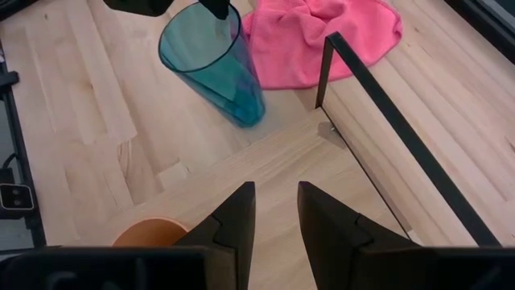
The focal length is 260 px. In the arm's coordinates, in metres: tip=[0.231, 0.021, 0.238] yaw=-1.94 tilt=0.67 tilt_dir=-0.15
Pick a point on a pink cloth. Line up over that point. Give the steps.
Pink cloth: pixel (288, 25)
Where the gripper would land: (296, 215)
Error right in the image ≈ 0.001 m
Error up in the image ≈ 0.293 m
Image right, in the arm's axes = (cos(yaw), sin(yaw)) = (cos(-1.94), sin(-1.94)) = (-0.361, -0.933)
Image up, in the arm's axes = (-sin(yaw), cos(yaw)) = (0.933, -0.361)
Move = error right × image right + error up × image up = 0.001 × (-0.361, -0.933) + 0.293 × (0.933, -0.361) = (0.273, -0.107) m
New position = tip + move = (0.231, 0.021) + (0.273, -0.107) = (0.504, -0.086) m
Length of the move = √(0.273² + (-0.107)²) = 0.293 m
Lined up to begin with (within 0.02 m)? 0.293 ≥ 0.02, so no
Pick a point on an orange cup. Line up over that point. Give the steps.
Orange cup: pixel (156, 232)
Where the gripper would land: (296, 215)
Error right in the image ≈ -0.120 m
Error up in the image ≈ -0.021 m
Image right, in the arm's axes = (cos(yaw), sin(yaw)) = (cos(-1.94), sin(-1.94)) = (-0.361, -0.933)
Image up, in the arm's axes = (-sin(yaw), cos(yaw)) = (0.933, -0.361)
Move = error right × image right + error up × image up = -0.120 × (-0.361, -0.933) + (-0.021) × (0.933, -0.361) = (0.024, 0.120) m
New position = tip + move = (0.231, 0.021) + (0.024, 0.120) = (0.255, 0.141) m
Length of the move = √(0.024² + 0.120²) = 0.122 m
Lined up to begin with (within 0.02 m)? 0.122 ≥ 0.02, so no
